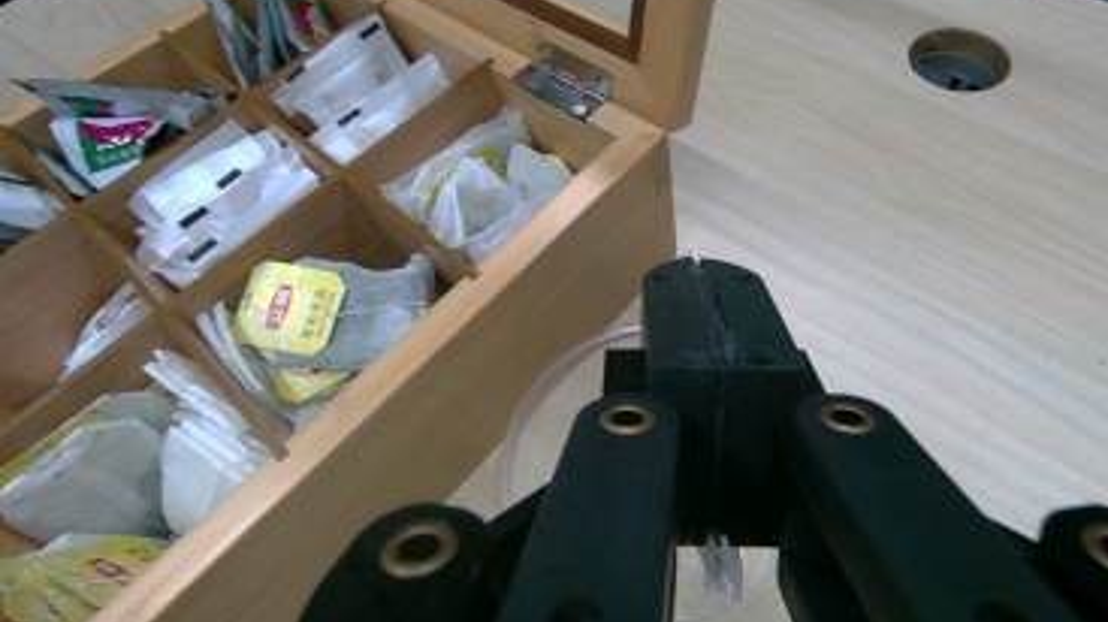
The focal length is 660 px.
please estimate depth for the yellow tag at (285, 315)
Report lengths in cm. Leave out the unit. 21.1
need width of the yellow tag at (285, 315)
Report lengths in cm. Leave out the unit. 3.2
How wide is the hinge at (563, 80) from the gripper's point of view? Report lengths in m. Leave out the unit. 0.019
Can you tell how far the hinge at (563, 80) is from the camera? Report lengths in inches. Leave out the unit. 9.6
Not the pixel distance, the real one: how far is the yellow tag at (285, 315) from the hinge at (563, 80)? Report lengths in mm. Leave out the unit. 125
